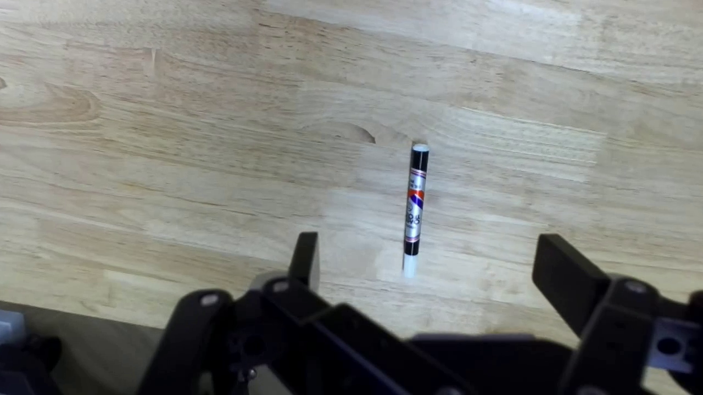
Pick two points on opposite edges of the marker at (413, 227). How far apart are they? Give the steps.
Physical span ≈ 14.9 cm
Opposite edges: (409, 278), (420, 142)
Apparent span = √((420 - 409)² + (278 - 142)²) = 136 px
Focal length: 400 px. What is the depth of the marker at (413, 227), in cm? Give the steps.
Depth = focal length · physical span / apparent span = 400 · 14.9 / 136 = 43.8 cm
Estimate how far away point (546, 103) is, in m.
0.383
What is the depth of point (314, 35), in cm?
37.2
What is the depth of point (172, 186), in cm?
42.9
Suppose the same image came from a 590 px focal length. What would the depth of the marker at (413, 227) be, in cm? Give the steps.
Depth = focal length · physical span / apparent span = 590 · 14.9 / 136 = 64.6 cm
